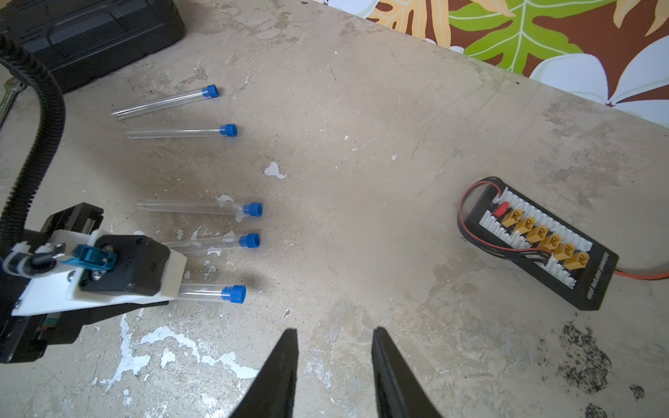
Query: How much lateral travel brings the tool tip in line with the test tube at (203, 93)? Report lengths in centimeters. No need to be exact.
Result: Left by 20 cm.
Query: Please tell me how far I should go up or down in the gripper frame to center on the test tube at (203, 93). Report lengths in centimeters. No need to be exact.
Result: Up by 7 cm.
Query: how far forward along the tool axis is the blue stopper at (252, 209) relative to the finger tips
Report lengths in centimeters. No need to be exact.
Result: 19 cm.
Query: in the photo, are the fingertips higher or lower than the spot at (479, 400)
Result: Higher.
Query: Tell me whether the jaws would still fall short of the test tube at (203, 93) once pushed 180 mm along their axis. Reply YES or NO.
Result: YES.
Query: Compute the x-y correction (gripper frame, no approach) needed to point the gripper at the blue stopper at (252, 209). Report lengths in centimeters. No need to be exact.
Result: Left by 10 cm and down by 4 cm.
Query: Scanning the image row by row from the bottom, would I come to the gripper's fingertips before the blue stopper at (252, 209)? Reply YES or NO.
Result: YES.
